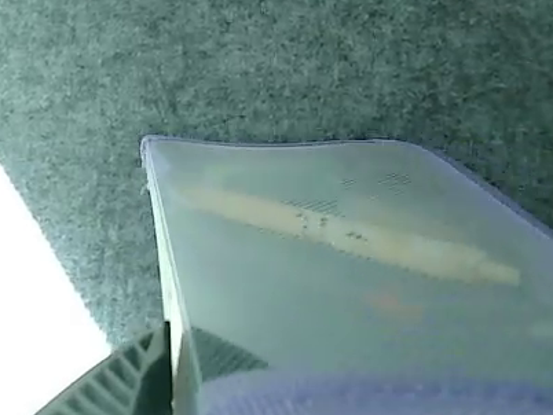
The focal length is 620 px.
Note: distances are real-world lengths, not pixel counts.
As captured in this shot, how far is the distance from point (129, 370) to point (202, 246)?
112 mm

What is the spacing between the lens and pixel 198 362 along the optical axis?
117 mm

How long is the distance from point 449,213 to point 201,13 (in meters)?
0.15

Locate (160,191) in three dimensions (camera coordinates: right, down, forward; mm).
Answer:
(-48, -7, 253)

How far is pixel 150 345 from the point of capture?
0.13m

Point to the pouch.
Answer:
(362, 267)

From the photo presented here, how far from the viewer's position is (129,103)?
0.29 meters

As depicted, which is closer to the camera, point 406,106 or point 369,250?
point 369,250

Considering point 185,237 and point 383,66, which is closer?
point 185,237

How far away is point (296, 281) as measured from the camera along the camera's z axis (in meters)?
0.22

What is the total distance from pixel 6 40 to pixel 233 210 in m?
0.15

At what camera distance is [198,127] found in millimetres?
293

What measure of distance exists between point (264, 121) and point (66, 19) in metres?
0.11

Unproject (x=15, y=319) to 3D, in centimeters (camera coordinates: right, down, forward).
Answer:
(-11.9, 5.1, 27.3)

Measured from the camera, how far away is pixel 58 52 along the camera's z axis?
29.5cm

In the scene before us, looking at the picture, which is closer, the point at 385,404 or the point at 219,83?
the point at 385,404

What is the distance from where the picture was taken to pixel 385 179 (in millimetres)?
263

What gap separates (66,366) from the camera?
0.27m
